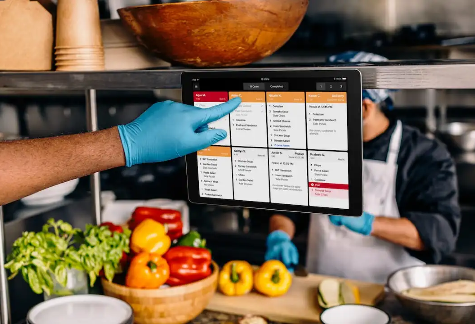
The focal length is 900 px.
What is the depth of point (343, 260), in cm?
233.7
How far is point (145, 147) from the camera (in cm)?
145.2
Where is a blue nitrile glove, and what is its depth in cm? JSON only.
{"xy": [172, 130], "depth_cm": 144.4}
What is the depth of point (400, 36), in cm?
318.9
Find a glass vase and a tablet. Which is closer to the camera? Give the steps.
Glass vase: pixel (71, 285), depth ~ 168.7 cm
Tablet: pixel (281, 140), depth ~ 142.0 cm
Depths: 142.0 < 168.7
Answer: tablet
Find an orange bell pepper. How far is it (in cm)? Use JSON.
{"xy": [147, 271], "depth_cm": 165.0}
